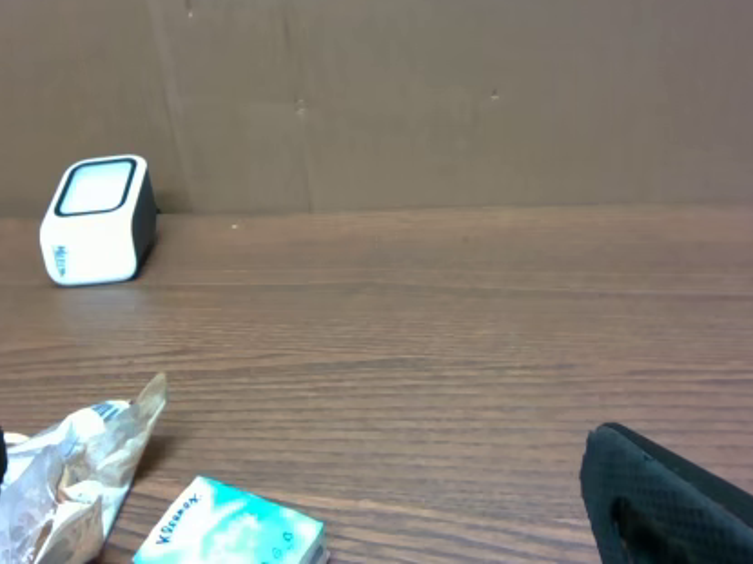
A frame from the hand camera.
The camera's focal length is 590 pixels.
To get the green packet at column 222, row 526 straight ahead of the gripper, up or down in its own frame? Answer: Down.
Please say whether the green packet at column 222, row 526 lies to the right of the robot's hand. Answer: no
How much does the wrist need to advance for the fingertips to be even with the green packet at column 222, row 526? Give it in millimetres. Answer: About 114 mm.
